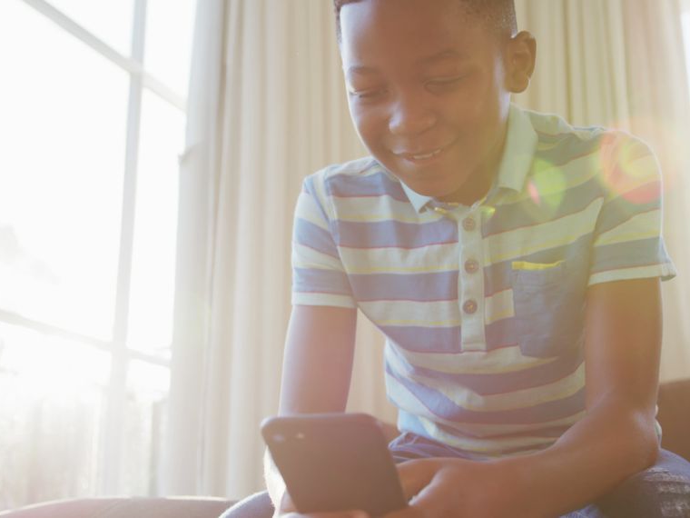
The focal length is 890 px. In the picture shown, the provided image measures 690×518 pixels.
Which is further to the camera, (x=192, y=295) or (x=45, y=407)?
(x=192, y=295)

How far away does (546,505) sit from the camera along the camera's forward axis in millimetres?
862

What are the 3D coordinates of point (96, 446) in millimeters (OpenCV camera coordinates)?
(-665, 502, 2393)

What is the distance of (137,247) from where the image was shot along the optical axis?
264 cm

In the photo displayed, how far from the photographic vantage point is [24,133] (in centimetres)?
218

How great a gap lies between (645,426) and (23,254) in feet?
5.40

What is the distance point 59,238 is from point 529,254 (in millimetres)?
1514

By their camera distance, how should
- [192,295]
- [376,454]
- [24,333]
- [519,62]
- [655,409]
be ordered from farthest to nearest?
[192,295], [24,333], [519,62], [655,409], [376,454]

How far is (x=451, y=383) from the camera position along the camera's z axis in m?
1.17

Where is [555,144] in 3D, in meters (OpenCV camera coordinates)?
(0.29, -0.15, 1.21)

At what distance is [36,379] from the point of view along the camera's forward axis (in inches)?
84.7

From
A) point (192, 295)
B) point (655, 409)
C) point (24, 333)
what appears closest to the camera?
point (655, 409)

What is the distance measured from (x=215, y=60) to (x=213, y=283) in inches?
26.9

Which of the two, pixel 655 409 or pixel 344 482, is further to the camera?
pixel 655 409

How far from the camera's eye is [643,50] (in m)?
2.75

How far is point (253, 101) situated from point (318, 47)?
31 centimetres

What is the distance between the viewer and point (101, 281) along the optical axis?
8.08 feet

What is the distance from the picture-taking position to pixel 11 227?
6.98 ft

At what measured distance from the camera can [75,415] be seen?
230 cm

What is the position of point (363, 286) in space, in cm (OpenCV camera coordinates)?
(3, 4, 124)

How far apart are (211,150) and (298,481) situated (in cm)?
197

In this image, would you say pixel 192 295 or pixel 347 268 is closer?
pixel 347 268

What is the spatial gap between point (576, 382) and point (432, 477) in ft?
1.08
